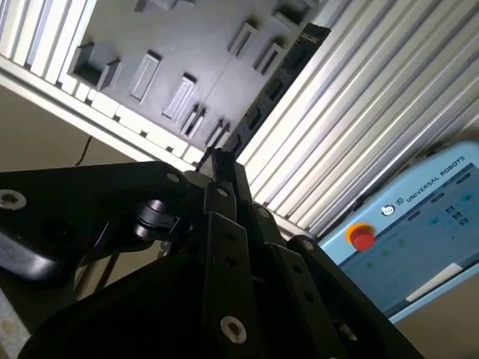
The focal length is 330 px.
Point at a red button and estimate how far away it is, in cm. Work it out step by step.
Position in the image: (361, 238)
Edge pixels: (351, 243), (373, 234)
Size in pixels = √((373 − 351)² + (243 − 234)²) = 24 px
Actual size ≈ 2.9 cm
Distance from the camera = focal length × actual size ÷ size in pixels = 330 × 2.9 ÷ 24 = 39.9 cm
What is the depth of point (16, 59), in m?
0.393
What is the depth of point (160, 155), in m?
0.447
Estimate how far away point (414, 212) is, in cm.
43.2
